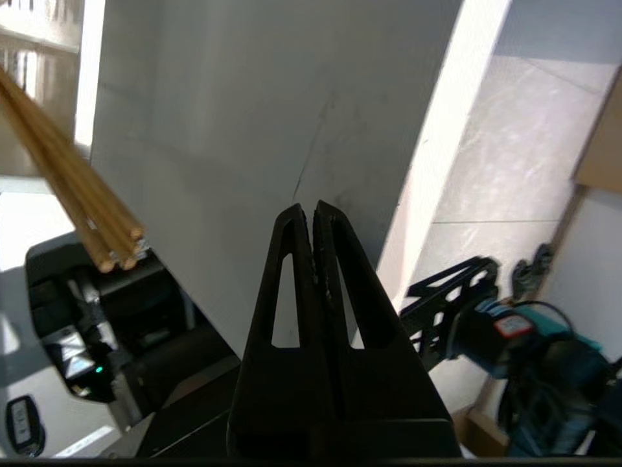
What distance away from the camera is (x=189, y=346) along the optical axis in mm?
510

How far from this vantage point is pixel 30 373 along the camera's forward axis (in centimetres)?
64.3

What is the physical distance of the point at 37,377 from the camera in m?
0.652

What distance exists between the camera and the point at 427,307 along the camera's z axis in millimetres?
618

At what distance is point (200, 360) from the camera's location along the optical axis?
20.02 inches

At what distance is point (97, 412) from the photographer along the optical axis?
729 millimetres

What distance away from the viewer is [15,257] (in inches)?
21.42

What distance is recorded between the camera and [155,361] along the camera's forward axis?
488 millimetres

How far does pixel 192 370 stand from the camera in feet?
1.648
